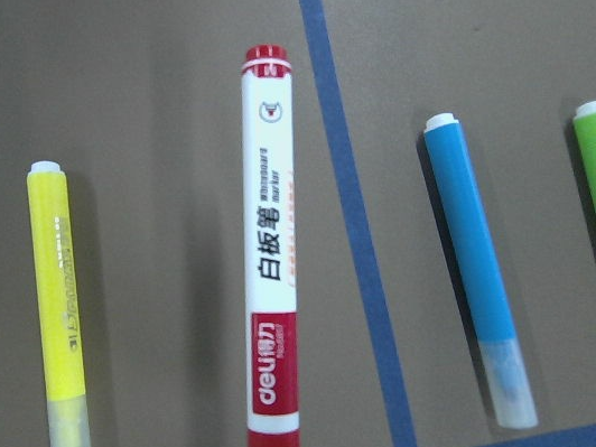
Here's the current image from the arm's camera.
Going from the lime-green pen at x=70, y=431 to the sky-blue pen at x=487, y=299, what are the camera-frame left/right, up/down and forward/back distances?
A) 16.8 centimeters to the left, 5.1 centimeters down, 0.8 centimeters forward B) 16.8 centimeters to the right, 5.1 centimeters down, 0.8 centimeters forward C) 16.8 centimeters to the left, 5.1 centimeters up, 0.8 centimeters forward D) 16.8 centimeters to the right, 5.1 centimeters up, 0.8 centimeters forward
D)

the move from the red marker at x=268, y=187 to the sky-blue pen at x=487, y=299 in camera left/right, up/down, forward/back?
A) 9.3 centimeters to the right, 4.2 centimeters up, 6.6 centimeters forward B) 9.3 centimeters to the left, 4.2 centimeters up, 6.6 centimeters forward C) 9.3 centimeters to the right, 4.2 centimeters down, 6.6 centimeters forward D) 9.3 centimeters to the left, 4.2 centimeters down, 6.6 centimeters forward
C)

